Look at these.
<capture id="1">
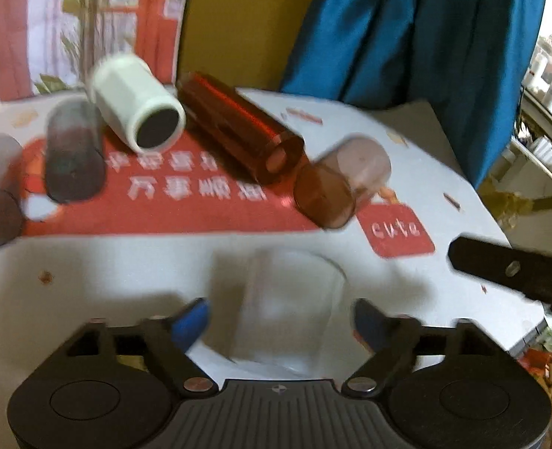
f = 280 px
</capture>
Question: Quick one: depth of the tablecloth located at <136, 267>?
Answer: 18.7 cm.

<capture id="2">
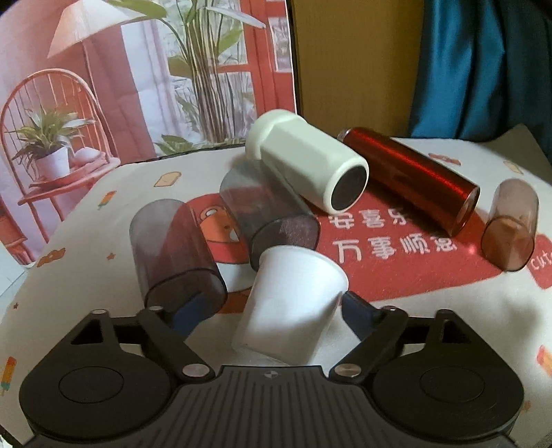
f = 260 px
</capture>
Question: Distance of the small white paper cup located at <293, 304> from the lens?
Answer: 14.2 cm.

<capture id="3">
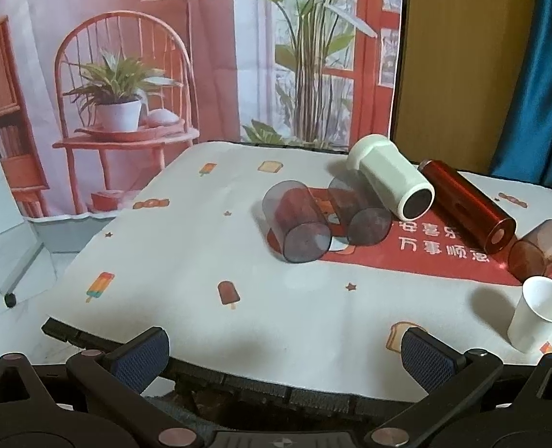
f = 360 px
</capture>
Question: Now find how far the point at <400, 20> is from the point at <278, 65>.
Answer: 31.7 cm.

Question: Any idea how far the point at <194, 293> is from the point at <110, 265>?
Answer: 13.5 cm.

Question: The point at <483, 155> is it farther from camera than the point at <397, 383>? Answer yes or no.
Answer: Yes.

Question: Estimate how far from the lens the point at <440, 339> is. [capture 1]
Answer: 7.9 cm.

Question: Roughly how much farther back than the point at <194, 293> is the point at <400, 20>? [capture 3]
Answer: 31.8 cm.

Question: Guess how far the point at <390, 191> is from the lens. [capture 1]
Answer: 34.3 cm.

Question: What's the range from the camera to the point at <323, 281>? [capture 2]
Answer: 15.0 cm.

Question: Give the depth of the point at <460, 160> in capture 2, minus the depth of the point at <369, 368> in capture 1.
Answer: 28.8 cm.

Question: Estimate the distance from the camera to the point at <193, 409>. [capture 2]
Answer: 4.5 cm.

